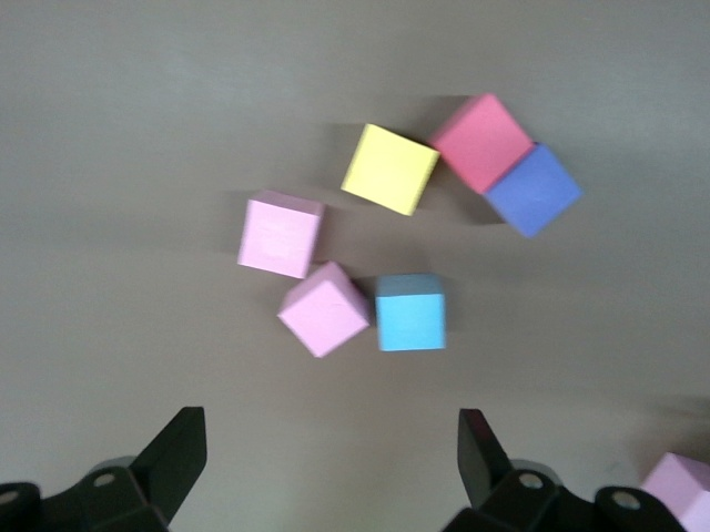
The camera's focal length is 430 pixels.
Question: Rejecting the object shown lower in the frame, which of the yellow block at (391, 169) or the matt pink foam cube at (324, 310) would be chosen?
[A] the yellow block
[B] the matt pink foam cube
Answer: A

Question: Which way would a fan aimed from the blue block at (538, 188) at the yellow block at (391, 169) push the air, left or right as seen by the camera?
[A] right
[B] left
Answer: B

Question: From the camera's spot, on which side of the blue block at (538, 188) should I tell someone to look for the yellow block at (391, 169), left or right?
[A] left
[B] right
Answer: A

Question: Suppose the matt pink foam cube at (324, 310) gets packed so it sits right over the pink block at (482, 141). In the photo, does the matt pink foam cube at (324, 310) move right or left?
[A] right
[B] left
Answer: A

Question: Which of the matt pink foam cube at (324, 310) or the blue block at (538, 188) would a wiper moving downward from the image's top border reach sooner?
[A] the blue block
[B] the matt pink foam cube
Answer: A

